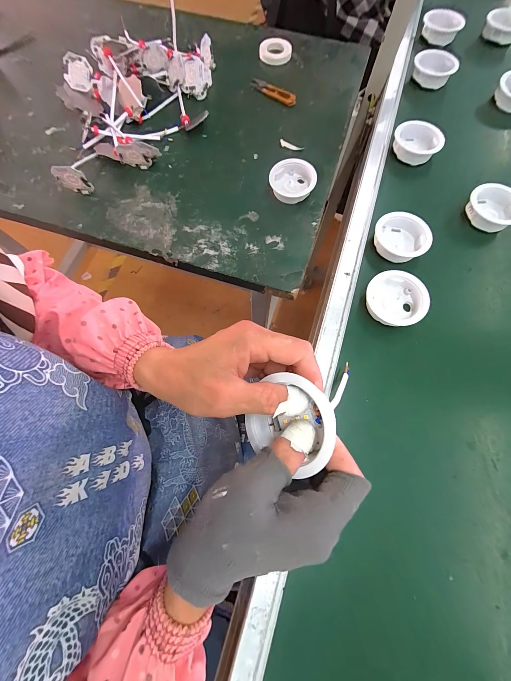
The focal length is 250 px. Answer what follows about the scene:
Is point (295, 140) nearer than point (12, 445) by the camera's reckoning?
No

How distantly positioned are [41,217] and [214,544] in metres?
0.51

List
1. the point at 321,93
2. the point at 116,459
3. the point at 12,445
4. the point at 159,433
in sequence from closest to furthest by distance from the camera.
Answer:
the point at 12,445, the point at 116,459, the point at 159,433, the point at 321,93

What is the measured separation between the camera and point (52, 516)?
17.3 cm

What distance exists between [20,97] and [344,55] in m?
0.65

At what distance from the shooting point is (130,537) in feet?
0.74

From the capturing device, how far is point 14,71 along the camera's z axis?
51.1 cm

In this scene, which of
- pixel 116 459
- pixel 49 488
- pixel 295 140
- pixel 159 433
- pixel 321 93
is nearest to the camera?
pixel 49 488

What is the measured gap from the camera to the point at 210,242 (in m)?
0.39

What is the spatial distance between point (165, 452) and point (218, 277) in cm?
25.6

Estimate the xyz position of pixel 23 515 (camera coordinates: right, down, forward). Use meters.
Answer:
(-0.142, 0.107, 0.156)

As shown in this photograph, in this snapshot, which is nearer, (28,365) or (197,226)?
(28,365)

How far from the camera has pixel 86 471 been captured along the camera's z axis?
19.8 centimetres

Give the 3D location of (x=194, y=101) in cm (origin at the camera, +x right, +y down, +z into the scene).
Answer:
(-11.6, -45.5, 48.6)

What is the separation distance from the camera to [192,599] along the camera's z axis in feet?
0.51

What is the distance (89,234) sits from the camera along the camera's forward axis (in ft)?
1.31

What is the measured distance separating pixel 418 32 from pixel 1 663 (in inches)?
38.46

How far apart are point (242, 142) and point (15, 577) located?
59.5cm

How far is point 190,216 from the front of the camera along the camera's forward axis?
16.14 inches

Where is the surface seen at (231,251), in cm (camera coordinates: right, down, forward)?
(-3.8, -13.7, 39.1)

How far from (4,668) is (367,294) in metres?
0.41

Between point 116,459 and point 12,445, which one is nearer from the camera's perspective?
point 12,445

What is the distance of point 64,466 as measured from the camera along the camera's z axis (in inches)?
7.19
